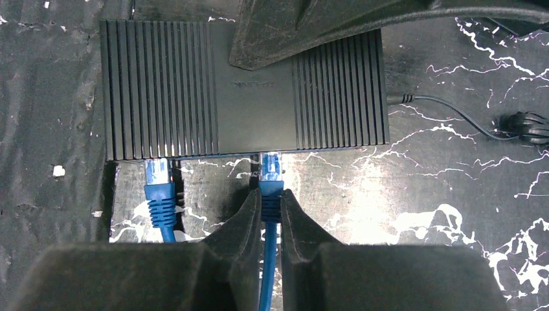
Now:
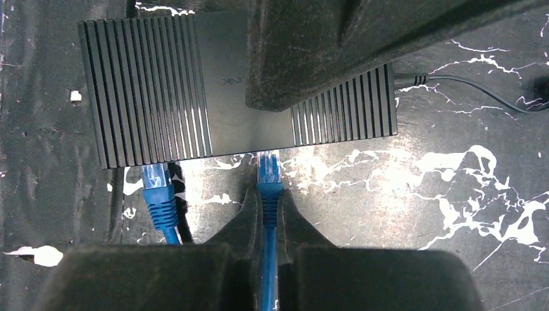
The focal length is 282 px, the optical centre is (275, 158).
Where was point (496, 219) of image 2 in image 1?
hidden
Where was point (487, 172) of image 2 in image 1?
[455, 228]
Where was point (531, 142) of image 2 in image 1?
[489, 199]
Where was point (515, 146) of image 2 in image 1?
[477, 203]
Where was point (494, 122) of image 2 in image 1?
[457, 182]
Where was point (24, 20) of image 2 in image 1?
[10, 98]
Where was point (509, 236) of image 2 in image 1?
hidden
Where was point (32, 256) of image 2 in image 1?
out of view
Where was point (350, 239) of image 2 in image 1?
hidden
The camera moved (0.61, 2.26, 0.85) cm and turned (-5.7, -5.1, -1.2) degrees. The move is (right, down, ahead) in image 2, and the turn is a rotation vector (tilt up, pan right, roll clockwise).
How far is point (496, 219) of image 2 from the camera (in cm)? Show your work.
Match in image 1: hidden, so can't triangulate
Depth by eye ~ 17.1 cm
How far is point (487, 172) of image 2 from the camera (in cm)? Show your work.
Match in image 1: (455, 228)
Lens distortion: small
With the camera's turn undone = (455, 228) rotated by (5.7, 5.1, 1.2) degrees = (487, 206)
Parallax in y = 206 - 172 = 34 px
Pixels from centre = 206 - 158 = 48 px
Depth = (focal length * move down - pixels from centre * move ahead) / parallax = (282 * 2.26 - 48 * 0.85) / 34 = (637.32 - 40.8) / 34 = 596.52 / 34 = 17.5 cm
